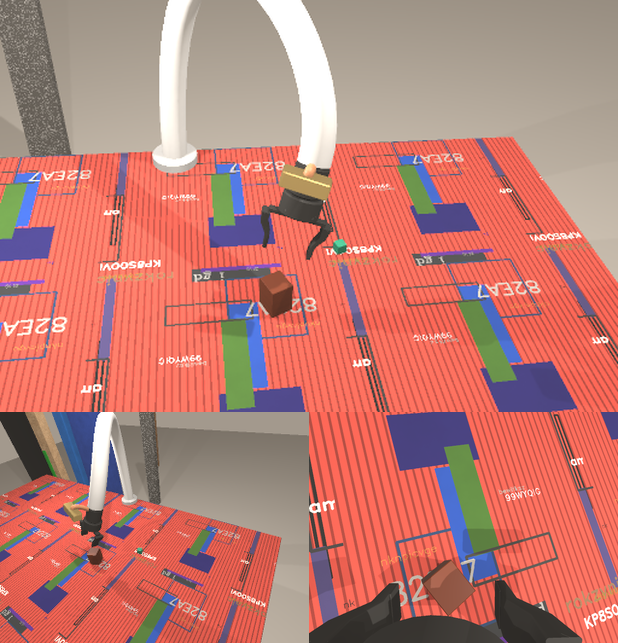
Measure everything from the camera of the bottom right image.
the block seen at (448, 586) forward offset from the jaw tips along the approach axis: 65 millimetres
